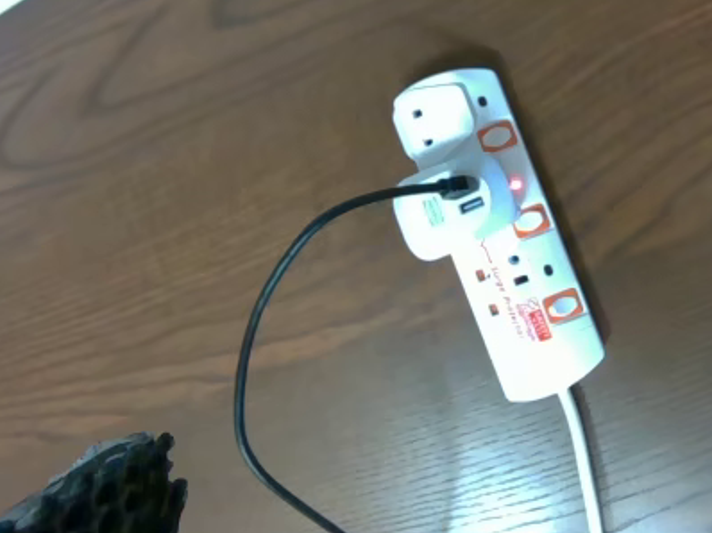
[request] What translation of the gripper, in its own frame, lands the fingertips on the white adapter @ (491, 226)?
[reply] right by 29 mm, down by 53 mm and forward by 233 mm
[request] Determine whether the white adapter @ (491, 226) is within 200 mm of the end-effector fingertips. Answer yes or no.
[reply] no
